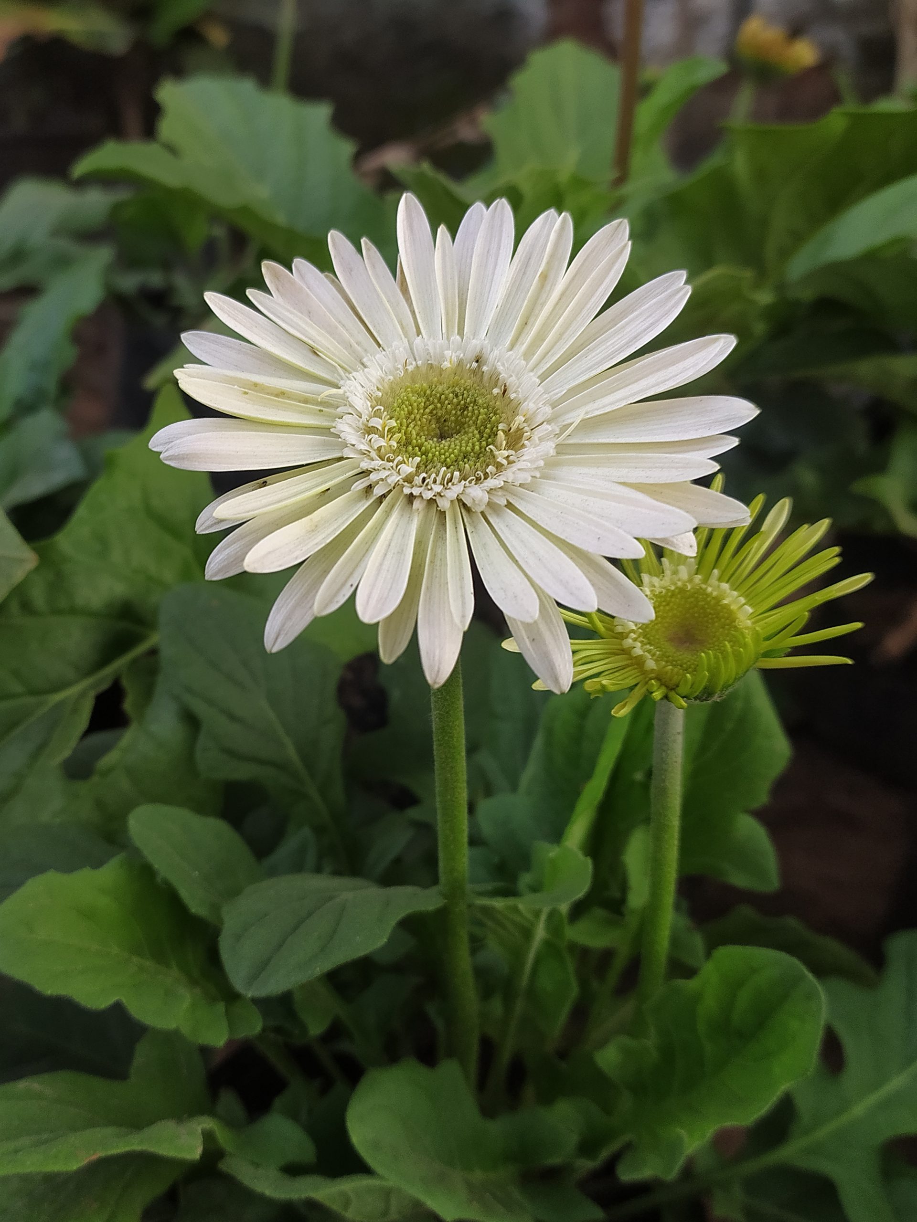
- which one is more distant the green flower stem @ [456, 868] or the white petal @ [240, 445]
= green flower stem
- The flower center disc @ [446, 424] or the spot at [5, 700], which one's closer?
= flower center disc @ [446, 424]
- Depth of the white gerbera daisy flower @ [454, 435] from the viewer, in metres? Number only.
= 0.212
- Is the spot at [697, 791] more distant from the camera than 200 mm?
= yes
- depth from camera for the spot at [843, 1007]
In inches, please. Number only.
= 11.7
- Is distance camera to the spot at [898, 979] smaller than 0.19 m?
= no
